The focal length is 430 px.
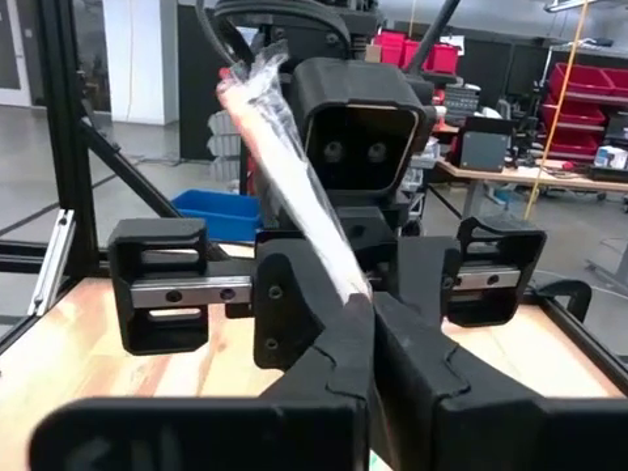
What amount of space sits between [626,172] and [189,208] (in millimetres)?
2489

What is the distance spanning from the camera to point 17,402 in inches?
16.26

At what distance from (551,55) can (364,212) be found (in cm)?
493.0

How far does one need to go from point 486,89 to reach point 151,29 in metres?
3.632

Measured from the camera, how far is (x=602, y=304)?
8.147 ft

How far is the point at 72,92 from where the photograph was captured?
1.818 ft

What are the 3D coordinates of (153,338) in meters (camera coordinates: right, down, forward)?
(-0.066, 0.042, 0.175)

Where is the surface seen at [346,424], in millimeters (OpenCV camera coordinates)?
(3, 15, 34)

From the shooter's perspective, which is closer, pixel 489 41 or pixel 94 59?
pixel 489 41

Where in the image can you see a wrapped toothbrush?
(287, 165)

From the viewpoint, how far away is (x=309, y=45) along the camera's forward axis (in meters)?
0.203

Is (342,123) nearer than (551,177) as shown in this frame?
Yes

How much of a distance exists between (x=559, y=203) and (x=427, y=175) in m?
3.113

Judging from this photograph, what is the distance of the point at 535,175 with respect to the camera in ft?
6.912

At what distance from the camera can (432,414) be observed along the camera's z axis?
60 millimetres

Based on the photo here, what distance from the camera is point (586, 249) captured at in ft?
10.685

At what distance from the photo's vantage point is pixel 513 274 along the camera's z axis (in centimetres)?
19.0

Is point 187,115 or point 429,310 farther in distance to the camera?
point 187,115
